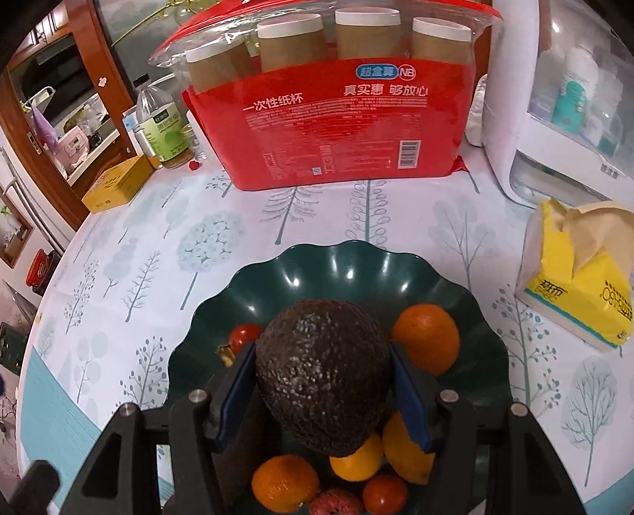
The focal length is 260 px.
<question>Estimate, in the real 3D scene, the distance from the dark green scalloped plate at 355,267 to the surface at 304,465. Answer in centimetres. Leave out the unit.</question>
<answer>14.1</answer>
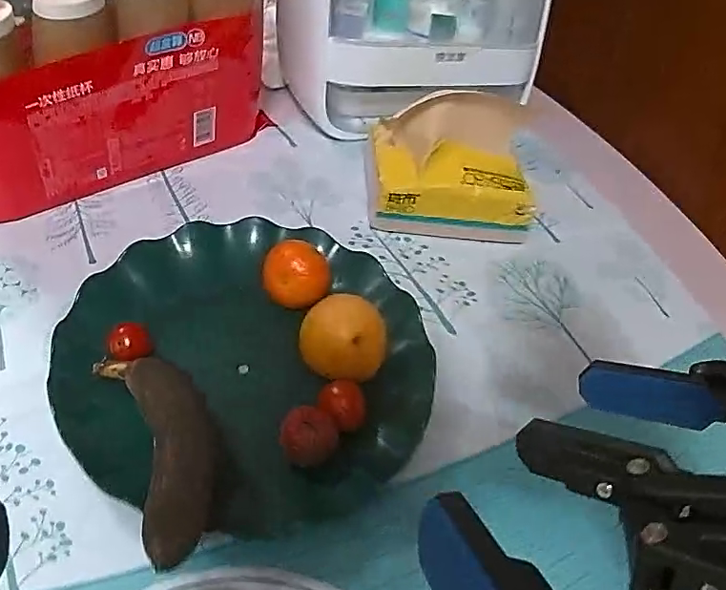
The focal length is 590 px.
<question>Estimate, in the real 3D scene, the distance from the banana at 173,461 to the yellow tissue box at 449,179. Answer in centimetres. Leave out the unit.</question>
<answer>30.5</answer>
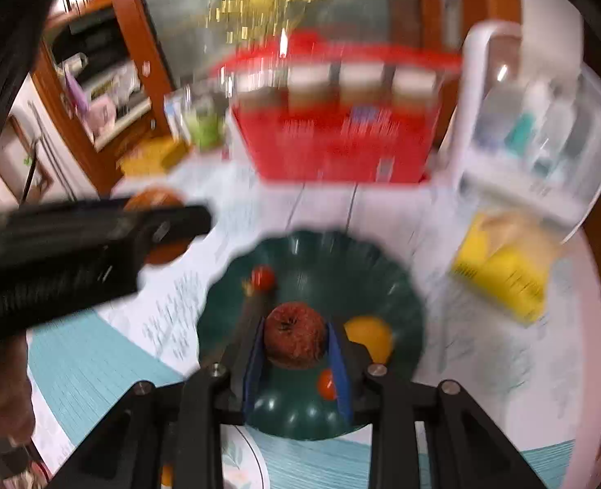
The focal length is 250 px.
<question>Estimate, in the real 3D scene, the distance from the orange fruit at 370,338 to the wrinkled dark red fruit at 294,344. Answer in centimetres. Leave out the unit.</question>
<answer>11.8</answer>
